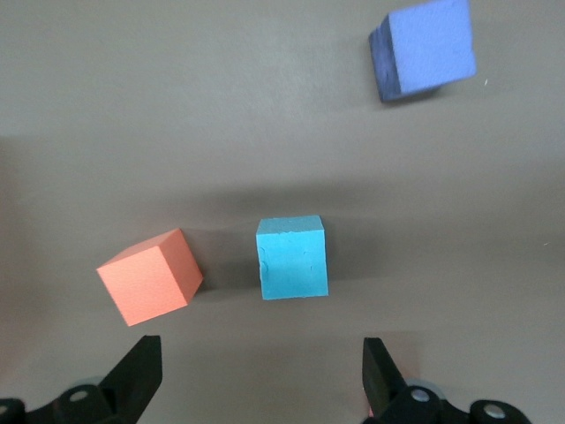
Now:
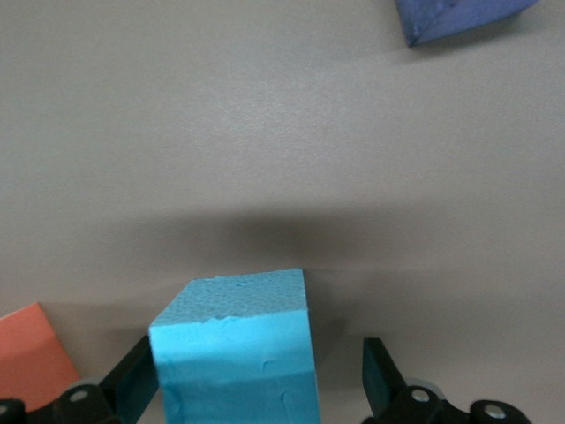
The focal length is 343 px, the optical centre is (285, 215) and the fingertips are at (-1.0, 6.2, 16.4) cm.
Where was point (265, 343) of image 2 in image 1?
[305, 243]
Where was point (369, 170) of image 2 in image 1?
[357, 166]
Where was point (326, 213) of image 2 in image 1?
[333, 186]
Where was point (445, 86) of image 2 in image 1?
[402, 123]
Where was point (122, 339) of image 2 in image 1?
[222, 249]
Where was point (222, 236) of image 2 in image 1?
[275, 197]
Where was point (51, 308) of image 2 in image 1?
[185, 231]
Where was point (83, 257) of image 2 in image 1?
[202, 205]
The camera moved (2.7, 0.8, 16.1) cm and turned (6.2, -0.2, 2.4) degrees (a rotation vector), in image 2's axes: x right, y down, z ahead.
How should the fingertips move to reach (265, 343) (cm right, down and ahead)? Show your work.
In image 1: (305, 243)
Lens distortion: small
With the camera's turn undone = (305, 243) rotated by (-6.2, 0.2, -2.4) degrees = (308, 280)
Parallax in y = 280 − 343 = -63 px
Pixels from centre = 280 − 215 = 65 px
Depth = (focal length × move down − pixels from centre × move ahead) ÷ parallax = (343 × 0.8 − 65 × 16.1) ÷ (-63) = (274.4 − 1046.5) ÷ (-63) = -772.1 ÷ (-63) = 12.3 cm
Right of the camera = (x − centre x) × depth ÷ focal length = (265 − 285) × 12.3 ÷ 343 = -0.7 cm
Down from the camera = (y − centre y) × depth ÷ focal length = (343 − 215) × 12.3 ÷ 343 = 4.6 cm
From the fingertips = (right, down, depth) − fingertips = (-0.7, 4.6, 12.3) − (-1.0, 6.2, 16.4) = (0.3, -1.6, -4.1) cm
Between the fingers? no
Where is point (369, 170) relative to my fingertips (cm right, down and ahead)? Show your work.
In image 1: (357, 166)
Lens distortion: small
With the camera's turn undone = (357, 166) rotated by (-6.2, 0.2, -2.4) degrees = (356, 200)
Parallax in y = 200 − 170 = 30 px
Pixels from centre = 200 − 215 = -15 px
Depth = (focal length × move down − pixels from centre × move ahead) ÷ parallax = (343 × 0.8 − (-15) × 16.1) ÷ 30 = (274.4 − (-241.5)) ÷ 30 = 515.9 ÷ 30 = 17.2 cm
Right of the camera = (x − centre x) × depth ÷ focal length = (369 − 285) × 17.2 ÷ 343 = 4.2 cm
Down from the camera = (y − centre y) × depth ÷ focal length = (170 − 215) × 17.2 ÷ 343 = -2.3 cm
From the fingertips = (right, down, depth) − fingertips = (4.2, -2.3, 17.2) − (-1.0, 6.2, 16.4) = (5.2, -8.5, 0.8) cm
Between the fingers? no
